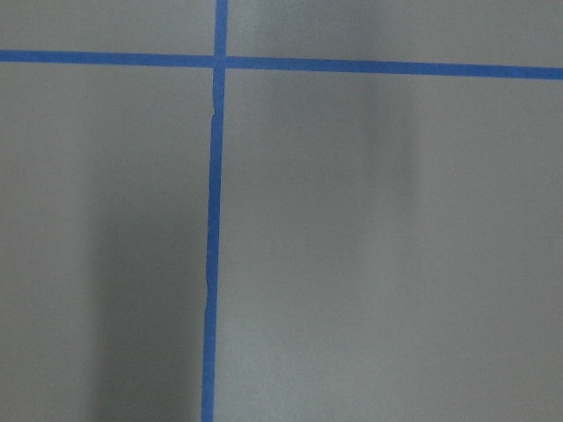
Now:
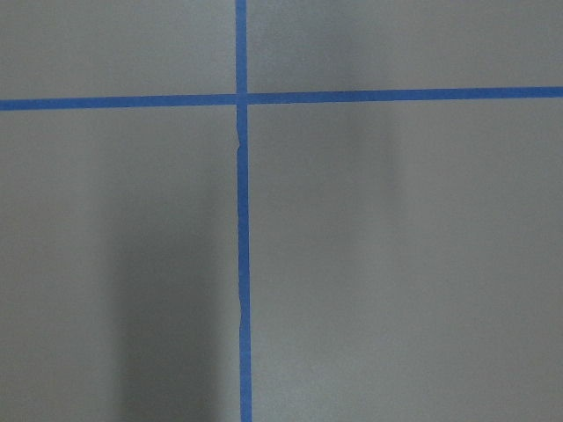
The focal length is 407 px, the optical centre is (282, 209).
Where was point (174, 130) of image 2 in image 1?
[143, 92]
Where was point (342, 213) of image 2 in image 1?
[323, 193]
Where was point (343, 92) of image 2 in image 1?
[332, 61]
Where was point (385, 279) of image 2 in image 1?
[365, 267]
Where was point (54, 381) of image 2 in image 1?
[3, 357]
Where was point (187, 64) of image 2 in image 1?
[161, 20]
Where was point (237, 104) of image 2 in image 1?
[214, 67]
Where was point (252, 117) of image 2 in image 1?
[230, 83]
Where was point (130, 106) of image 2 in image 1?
[96, 63]
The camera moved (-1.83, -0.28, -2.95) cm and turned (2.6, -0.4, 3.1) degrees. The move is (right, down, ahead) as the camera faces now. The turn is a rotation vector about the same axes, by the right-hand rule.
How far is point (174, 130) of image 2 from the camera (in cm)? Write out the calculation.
Match in image 1: (143, 92)
Lens distortion: small
Corrected for the turn = (143, 92) rotated by (-2.6, 0.4, -3.1) degrees = (142, 119)
Shift in x = 142 - 174 = -32 px
Pixels from centre = 142 - 282 = -140 px
Depth = (focal length * move right - pixels from centre * move ahead) / shift = (407 * (-1.83) - (-140) * (-2.95)) / (-32) = (-744.81 - 413) / (-32) = -1157.81 / (-32) = 36.2 cm
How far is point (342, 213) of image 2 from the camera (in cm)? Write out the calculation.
Match in image 1: (323, 193)
Lens distortion: small
Corrected for the turn = (323, 193) rotated by (-2.6, 0.4, -3.1) degrees = (325, 209)
Shift in x = 325 - 342 = -17 px
Pixels from centre = 325 - 282 = 43 px
Depth = (focal length * move right - pixels from centre * move ahead) / shift = (407 * (-1.83) - 43 * (-2.95)) / (-17) = (-744.81 - (-126.85)) / (-17) = -617.96 / (-17) = 36.4 cm
